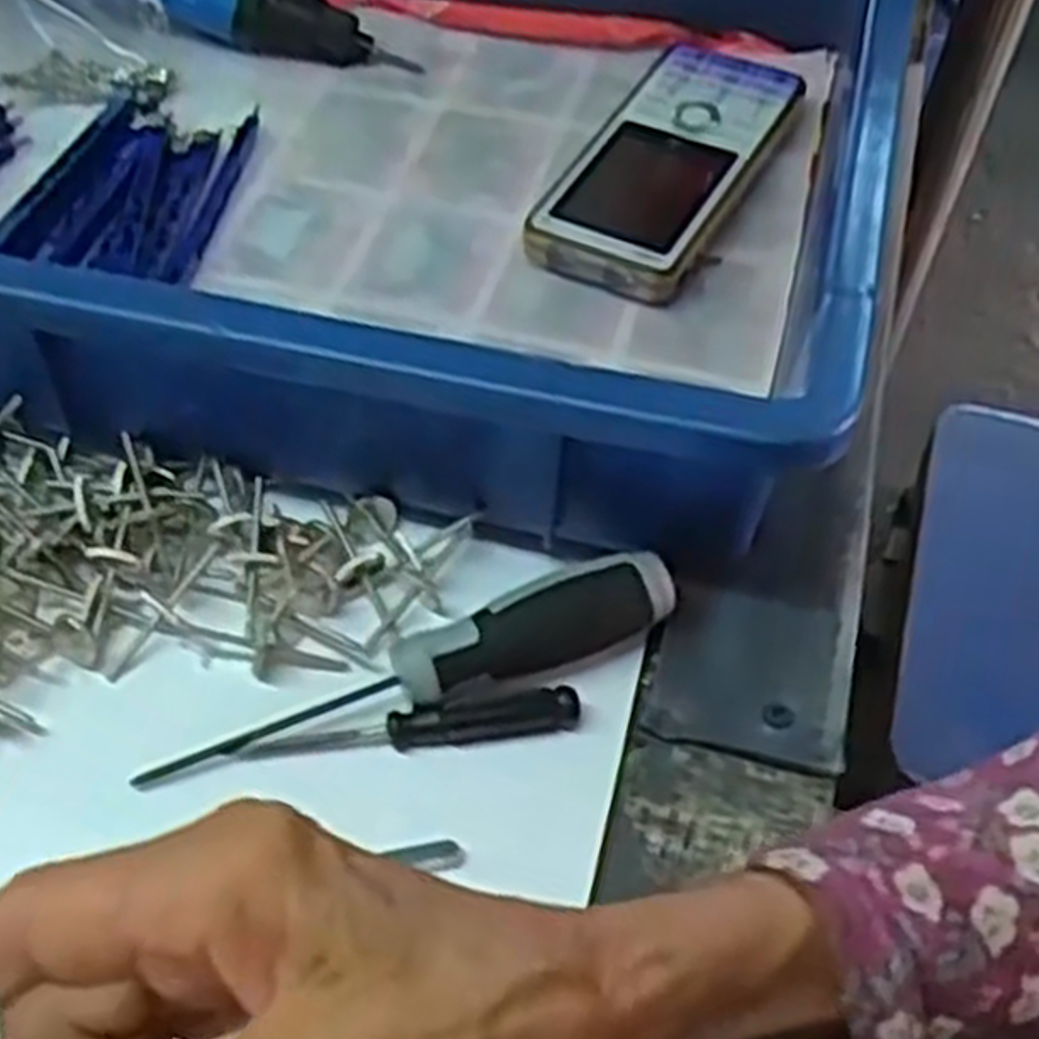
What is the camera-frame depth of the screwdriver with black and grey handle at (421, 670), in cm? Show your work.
Edge pixels: (131, 780), (671, 577)
Physical span parallel to the image plane: about 15.1 cm
Span in pixels = sqrt((671 - 131)^2 + (780 - 577)^2) = 577 px
Focal length: about 1310 px
Distance from the camera = focal length * physical span / span in pixels = 1310 * 15.1 / 577 = 34.3 cm
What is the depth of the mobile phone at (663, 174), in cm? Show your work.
Edge pixels: (740, 57), (583, 282)
Physical span parallel to the image plane: about 9.7 cm
Span in pixels = sqrt((740 - 583)^2 + (282 - 57)^2) = 274 px
Distance from the camera = focal length * physical span / span in pixels = 1310 * 9.7 / 274 = 46.4 cm
